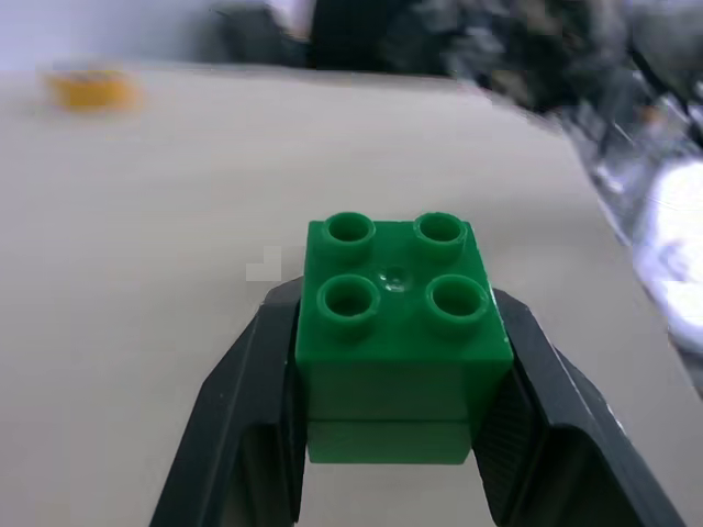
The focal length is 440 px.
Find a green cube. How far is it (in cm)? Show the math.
Position in the image: (403, 339)
Edges: (301, 310), (504, 328)
Apparent size = √((504 - 301)² + (328 - 310)²) = 204 px
Physical size ≈ 3.2 cm
Distance = focal length · physical size / apparent size = 440 · 3.2 / 204 = 6.9 cm
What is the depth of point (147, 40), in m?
0.856
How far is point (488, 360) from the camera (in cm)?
6.4
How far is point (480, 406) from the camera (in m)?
0.072
